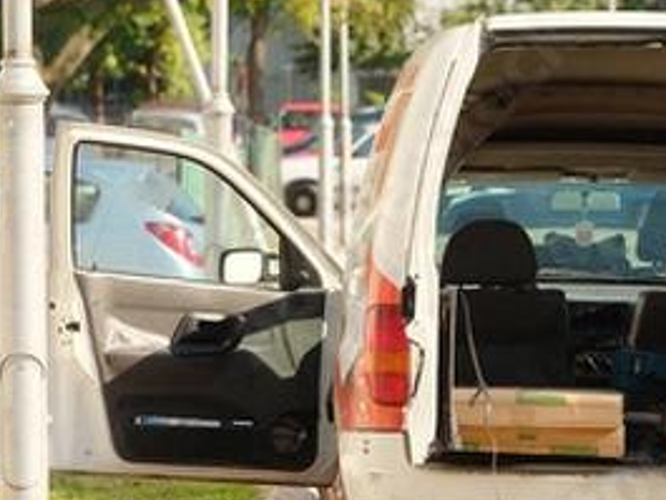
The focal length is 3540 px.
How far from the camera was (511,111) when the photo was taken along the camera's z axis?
12792 millimetres

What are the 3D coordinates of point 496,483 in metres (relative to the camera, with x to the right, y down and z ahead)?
(0.49, 0.71, 10.70)

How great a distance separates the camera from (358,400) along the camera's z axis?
10.8m

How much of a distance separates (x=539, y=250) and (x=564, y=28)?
8.61 ft

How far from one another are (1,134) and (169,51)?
57952mm

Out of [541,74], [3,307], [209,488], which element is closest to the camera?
[3,307]

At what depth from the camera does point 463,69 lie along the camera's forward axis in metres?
10.8

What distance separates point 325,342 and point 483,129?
125cm

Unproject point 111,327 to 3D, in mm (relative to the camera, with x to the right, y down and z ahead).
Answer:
(-759, 267, 12200)

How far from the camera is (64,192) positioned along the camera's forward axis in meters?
11.4

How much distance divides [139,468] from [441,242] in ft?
5.80

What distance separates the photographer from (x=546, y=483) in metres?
10.7

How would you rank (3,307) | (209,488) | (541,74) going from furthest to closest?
(209,488) > (541,74) > (3,307)

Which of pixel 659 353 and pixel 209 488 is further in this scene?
pixel 209 488

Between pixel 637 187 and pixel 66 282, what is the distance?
8.26 feet

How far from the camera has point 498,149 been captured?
13.1 m

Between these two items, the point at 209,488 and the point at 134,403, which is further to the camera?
the point at 209,488

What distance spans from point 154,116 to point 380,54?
3001cm

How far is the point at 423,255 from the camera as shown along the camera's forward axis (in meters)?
10.7

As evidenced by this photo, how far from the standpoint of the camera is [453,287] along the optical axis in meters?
11.7

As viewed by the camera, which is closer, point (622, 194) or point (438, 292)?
point (438, 292)

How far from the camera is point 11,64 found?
410 inches

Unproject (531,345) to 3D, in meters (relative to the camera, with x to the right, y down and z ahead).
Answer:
(0.67, 0.32, 11.91)
